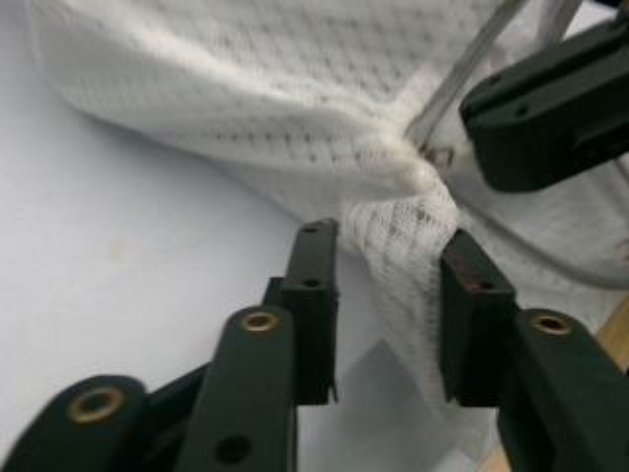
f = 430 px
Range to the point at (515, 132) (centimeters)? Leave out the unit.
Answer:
9
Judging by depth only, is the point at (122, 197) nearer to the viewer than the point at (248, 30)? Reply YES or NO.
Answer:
NO
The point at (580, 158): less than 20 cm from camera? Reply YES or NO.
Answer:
YES
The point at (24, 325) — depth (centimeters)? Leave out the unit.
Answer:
13
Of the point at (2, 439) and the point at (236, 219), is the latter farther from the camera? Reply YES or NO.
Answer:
YES
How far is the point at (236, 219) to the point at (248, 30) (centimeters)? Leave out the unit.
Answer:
6
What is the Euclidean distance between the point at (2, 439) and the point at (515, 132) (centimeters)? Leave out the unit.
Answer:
14
